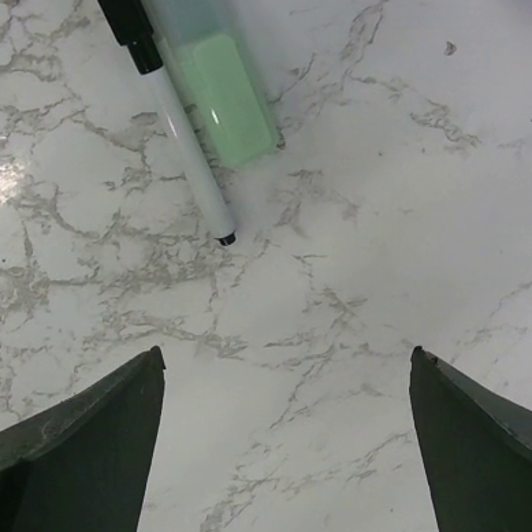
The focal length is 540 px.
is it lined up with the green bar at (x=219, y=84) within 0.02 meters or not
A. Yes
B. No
B. No
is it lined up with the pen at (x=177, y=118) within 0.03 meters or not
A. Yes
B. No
B. No
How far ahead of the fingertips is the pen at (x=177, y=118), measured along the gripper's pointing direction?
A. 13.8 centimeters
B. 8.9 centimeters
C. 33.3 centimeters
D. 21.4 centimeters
B. 8.9 centimeters
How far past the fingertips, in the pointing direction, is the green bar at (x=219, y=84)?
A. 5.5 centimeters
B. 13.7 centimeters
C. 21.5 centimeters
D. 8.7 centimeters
D. 8.7 centimeters
